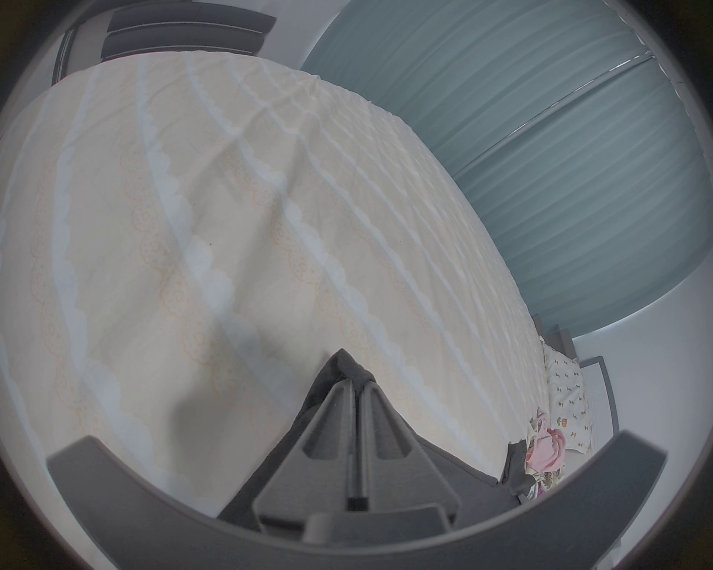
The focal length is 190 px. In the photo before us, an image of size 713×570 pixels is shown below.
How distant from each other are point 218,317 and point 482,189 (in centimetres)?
146.4

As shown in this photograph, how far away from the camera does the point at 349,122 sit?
0.32 metres

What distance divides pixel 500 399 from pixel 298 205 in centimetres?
40.9

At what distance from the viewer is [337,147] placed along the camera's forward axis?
0.23m

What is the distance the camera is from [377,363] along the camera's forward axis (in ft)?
0.44

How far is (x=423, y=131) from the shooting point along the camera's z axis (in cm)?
105.0

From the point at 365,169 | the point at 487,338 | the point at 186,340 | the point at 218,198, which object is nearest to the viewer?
the point at 186,340

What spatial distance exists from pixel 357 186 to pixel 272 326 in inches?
7.42

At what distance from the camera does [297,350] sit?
104mm

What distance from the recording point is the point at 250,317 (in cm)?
9.4

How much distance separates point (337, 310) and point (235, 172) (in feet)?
0.42

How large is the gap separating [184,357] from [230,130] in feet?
0.63

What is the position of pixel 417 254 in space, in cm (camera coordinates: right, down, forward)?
(7.7, -3.8, 23.5)

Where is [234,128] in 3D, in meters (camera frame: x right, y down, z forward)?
(-0.117, -0.151, 0.134)

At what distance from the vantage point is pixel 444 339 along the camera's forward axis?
0.660ft

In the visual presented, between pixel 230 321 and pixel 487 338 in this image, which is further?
pixel 487 338

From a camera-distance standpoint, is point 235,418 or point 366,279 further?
point 366,279

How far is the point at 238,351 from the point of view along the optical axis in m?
0.09

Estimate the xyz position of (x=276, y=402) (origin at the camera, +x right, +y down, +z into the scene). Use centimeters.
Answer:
(-4.1, 6.0, 8.6)

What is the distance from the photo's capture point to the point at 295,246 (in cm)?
12.9

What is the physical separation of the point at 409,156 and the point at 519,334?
65.9 centimetres

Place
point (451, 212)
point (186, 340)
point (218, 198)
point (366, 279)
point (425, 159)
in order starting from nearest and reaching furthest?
point (186, 340) → point (218, 198) → point (366, 279) → point (451, 212) → point (425, 159)

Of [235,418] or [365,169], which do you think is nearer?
[235,418]
